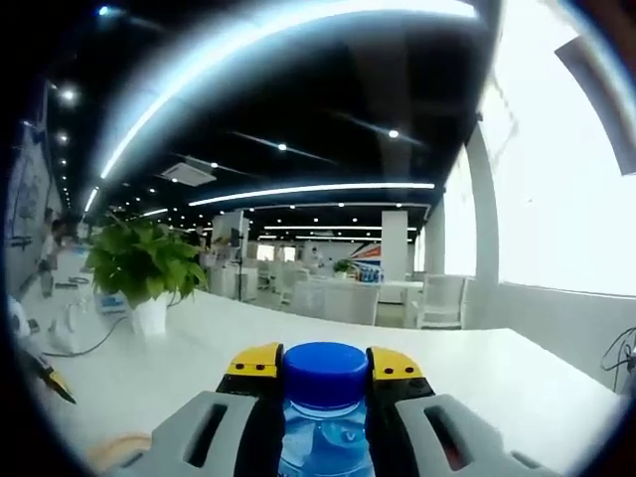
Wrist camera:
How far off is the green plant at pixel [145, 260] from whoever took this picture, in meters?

0.345 meters

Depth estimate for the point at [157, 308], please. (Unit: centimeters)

43.6 centimeters

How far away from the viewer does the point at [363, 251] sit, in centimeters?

497.1 centimeters

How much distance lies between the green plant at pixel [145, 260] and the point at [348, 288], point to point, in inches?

35.8 inches

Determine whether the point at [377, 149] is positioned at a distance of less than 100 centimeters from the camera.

no

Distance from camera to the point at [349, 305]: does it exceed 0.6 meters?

yes

